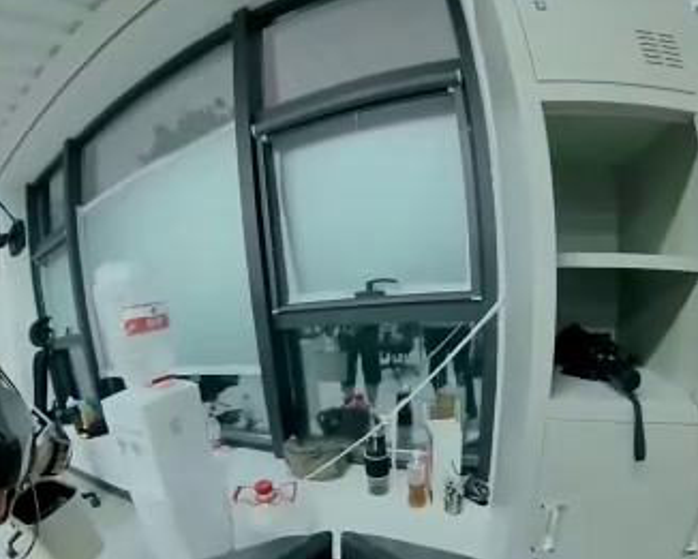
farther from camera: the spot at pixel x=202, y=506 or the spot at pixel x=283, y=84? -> the spot at pixel x=283, y=84
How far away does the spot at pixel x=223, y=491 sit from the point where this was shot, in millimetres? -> 1127 millimeters
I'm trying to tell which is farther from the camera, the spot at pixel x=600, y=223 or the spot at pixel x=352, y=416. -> the spot at pixel x=352, y=416
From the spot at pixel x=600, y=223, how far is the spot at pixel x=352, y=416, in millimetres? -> 1194 millimeters
